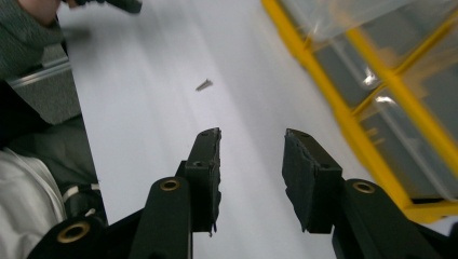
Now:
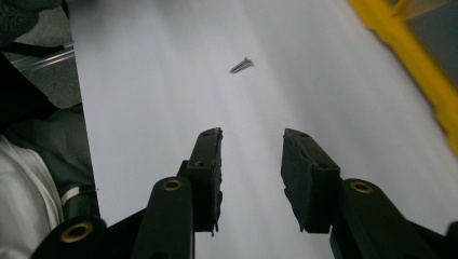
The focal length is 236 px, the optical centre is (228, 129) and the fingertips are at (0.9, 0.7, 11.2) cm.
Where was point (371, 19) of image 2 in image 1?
[293, 50]
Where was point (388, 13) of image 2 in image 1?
[301, 47]
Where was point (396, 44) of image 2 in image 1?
[309, 68]
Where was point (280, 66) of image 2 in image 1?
[232, 85]
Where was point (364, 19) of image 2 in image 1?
[290, 50]
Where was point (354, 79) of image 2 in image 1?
[284, 92]
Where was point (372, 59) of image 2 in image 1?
[296, 78]
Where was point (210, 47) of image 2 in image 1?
[181, 70]
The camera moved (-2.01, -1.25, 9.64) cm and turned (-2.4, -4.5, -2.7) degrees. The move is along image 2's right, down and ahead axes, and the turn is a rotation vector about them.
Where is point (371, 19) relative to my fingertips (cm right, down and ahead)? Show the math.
In image 1: (293, 50)
Lens distortion: small
Without the rotation = (293, 50) rotated by (2.4, 4.5, 2.7) degrees = (319, 40)
Parallax in x = 319 - 371 = -52 px
Pixels from centre = 319 - 228 = 91 px
Depth = (focal length * move right - pixels from centre * move ahead) / parallax = (236 * (-2.01) - 91 * 9.64) / (-52) = (-474.36 - 877.24) / (-52) = -1351.6 / (-52) = 26.0 cm
Right of the camera ~ 15.9 cm
Down from the camera ~ -12.2 cm
Offset = (right, down, depth) - fingertips = (15.9, -12.2, 26.0) - (0.9, 0.7, 11.2) = (15.0, -12.9, 14.8) cm
Between the fingers? no
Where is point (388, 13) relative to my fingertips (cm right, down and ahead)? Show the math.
In image 1: (301, 47)
Lens distortion: small
Without the rotation = (301, 47) rotated by (2.4, 4.5, 2.7) degrees = (327, 37)
Parallax in x = 327 - 388 = -61 px
Pixels from centre = 327 - 228 = 99 px
Depth = (focal length * move right - pixels from centre * move ahead) / parallax = (236 * (-2.01) - 99 * 9.64) / (-61) = (-474.36 - 954.36) / (-61) = -1428.72 / (-61) = 23.4 cm
Right of the camera ~ 16.0 cm
Down from the camera ~ -11.7 cm
Offset = (right, down, depth) - fingertips = (16.0, -11.7, 23.4) - (0.9, 0.7, 11.2) = (15.1, -12.4, 12.2) cm
Between the fingers? no
